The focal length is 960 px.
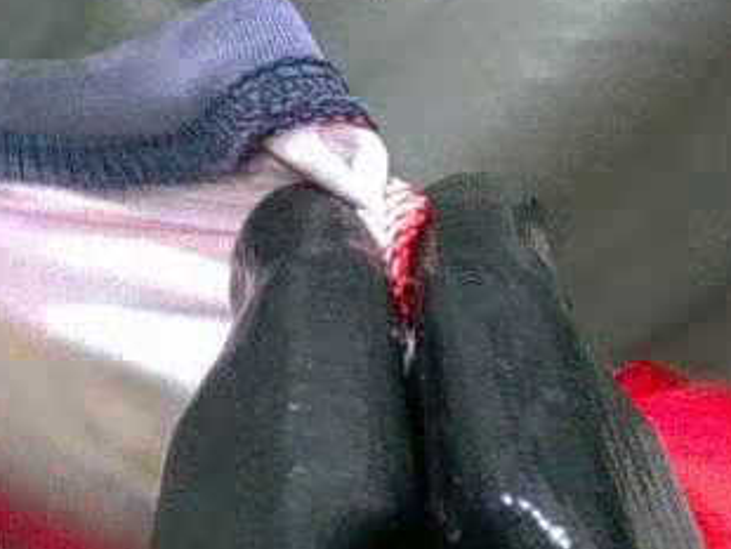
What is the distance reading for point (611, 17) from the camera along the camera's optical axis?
0.639 m

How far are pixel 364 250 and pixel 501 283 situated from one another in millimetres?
13

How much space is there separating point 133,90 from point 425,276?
0.048 metres

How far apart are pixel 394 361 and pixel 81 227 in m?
0.060

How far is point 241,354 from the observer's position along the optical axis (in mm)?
67

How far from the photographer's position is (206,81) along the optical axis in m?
0.099

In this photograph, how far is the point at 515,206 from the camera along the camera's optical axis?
0.086 meters

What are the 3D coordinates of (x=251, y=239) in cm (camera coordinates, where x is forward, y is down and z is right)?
(8.2, -0.3, -1.0)

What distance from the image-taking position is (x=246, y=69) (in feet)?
0.317

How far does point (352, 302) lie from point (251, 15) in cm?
4.7

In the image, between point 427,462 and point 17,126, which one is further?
point 17,126

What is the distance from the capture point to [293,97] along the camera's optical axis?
94 millimetres

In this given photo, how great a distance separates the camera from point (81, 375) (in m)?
0.119

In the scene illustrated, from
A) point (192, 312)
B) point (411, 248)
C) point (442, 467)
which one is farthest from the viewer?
point (192, 312)

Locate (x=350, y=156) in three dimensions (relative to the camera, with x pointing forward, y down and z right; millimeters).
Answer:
(89, -11, -2)

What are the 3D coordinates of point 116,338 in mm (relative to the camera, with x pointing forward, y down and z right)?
(116, 8, -31)

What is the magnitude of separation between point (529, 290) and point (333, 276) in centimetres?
1.5

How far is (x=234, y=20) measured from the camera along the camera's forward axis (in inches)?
4.08

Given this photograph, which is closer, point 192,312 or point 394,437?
point 394,437

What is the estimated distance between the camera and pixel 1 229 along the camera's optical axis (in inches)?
4.65

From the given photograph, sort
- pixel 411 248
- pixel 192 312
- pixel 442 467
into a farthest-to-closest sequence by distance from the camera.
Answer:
pixel 192 312 > pixel 411 248 > pixel 442 467
